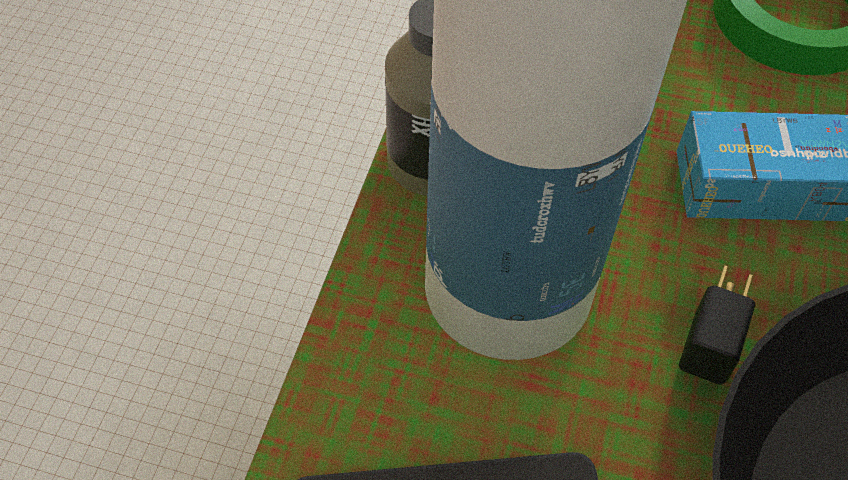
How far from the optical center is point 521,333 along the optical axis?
469 mm

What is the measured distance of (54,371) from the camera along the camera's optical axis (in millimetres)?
1436

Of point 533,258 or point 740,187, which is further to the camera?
point 740,187

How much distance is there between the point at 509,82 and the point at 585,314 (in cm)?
19.2

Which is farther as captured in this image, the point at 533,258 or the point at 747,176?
the point at 747,176

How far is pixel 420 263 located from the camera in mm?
523

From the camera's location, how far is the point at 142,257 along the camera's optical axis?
154.7 centimetres

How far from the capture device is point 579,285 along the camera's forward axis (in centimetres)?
44.7

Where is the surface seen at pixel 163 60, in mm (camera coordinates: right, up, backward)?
(-471, 324, -1781)

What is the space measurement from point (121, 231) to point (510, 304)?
1.243 metres

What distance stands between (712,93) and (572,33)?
1.033 ft

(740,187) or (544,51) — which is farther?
(740,187)

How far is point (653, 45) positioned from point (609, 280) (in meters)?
0.213

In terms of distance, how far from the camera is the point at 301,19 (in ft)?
6.052

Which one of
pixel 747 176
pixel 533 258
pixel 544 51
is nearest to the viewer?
pixel 544 51

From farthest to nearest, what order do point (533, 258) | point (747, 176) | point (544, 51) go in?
1. point (747, 176)
2. point (533, 258)
3. point (544, 51)

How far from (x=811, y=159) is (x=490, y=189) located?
226 mm

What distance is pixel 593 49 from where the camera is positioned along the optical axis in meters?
0.313

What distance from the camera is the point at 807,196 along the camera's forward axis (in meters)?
0.523

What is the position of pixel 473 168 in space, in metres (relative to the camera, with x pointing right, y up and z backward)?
(0.019, 0.027, -0.379)

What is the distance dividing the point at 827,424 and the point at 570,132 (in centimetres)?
22.7

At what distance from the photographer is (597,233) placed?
415 millimetres

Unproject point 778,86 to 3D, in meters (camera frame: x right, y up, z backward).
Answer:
(0.215, 0.093, -0.597)
